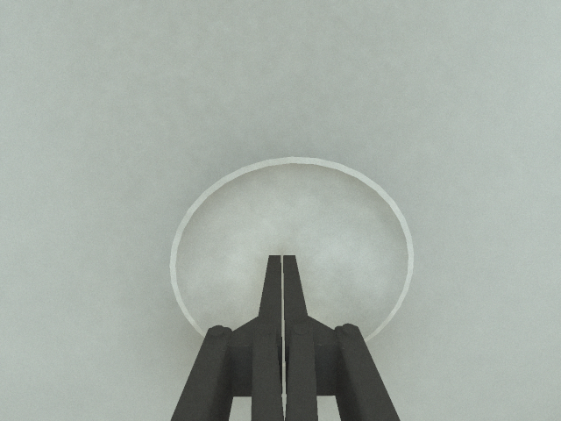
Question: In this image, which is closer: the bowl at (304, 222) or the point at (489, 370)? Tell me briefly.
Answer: It's the bowl at (304, 222).

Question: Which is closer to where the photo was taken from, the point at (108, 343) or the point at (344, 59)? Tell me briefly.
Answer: The point at (344, 59).

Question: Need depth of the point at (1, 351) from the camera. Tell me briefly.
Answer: 20.3 centimetres.

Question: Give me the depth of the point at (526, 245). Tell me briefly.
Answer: 18.7 centimetres or so.

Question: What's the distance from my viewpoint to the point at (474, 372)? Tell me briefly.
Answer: Looks like 22.9 centimetres.

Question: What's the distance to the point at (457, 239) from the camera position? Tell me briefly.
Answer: 18.3 centimetres from the camera.

